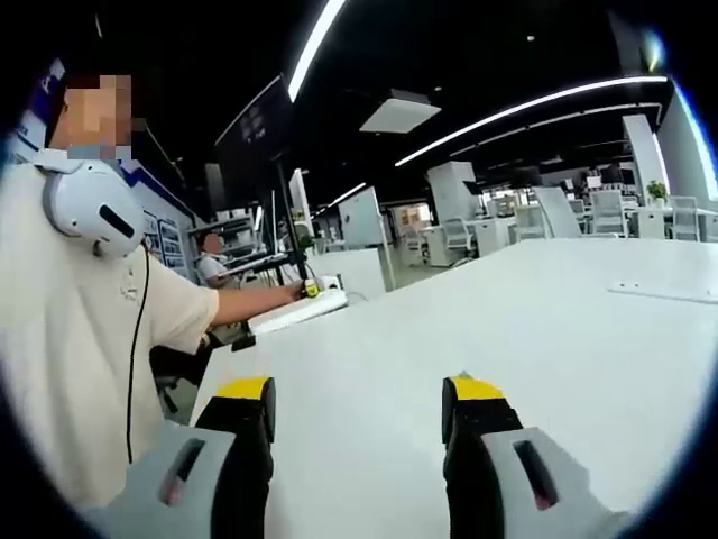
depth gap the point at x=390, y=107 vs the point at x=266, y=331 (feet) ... 6.8
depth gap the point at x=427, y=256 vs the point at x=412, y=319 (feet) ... 14.4
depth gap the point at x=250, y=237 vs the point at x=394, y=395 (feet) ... 13.2
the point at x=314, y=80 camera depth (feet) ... 6.7
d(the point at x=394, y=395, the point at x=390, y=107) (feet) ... 10.7
